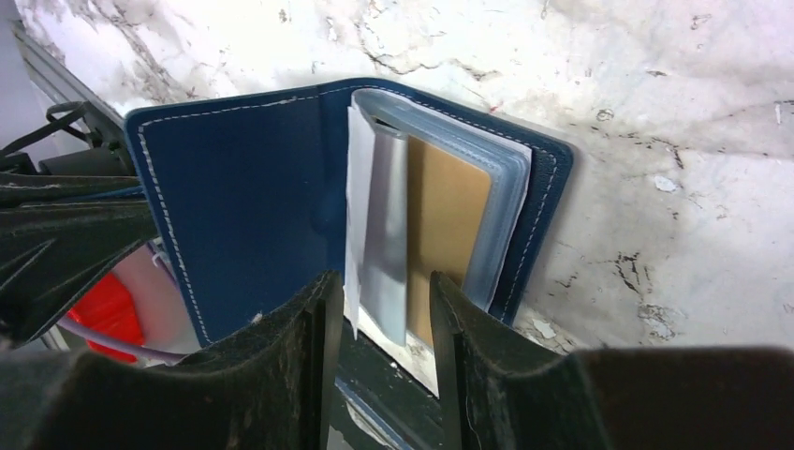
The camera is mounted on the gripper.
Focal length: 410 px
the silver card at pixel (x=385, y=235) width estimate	1.6 cm
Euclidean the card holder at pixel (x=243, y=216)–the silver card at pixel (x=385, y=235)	5.2 cm
